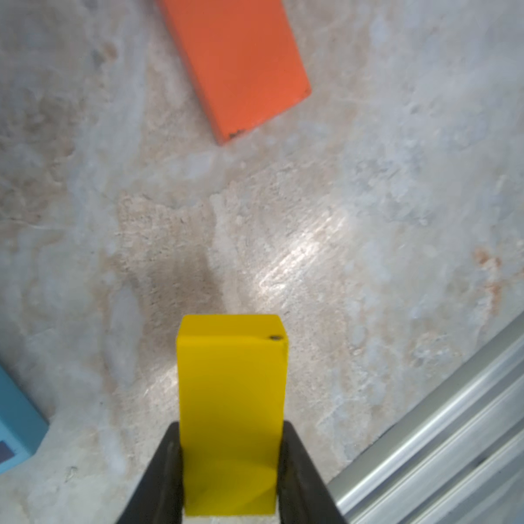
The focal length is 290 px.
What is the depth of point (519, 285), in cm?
13.2
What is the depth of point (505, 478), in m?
0.159
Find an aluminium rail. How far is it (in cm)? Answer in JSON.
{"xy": [498, 408], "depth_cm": 14.7}
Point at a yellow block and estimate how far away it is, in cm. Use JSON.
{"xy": [231, 399], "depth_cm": 7.8}
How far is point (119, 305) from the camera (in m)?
0.111
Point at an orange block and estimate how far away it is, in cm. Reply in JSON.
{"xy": [239, 64], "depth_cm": 8.3}
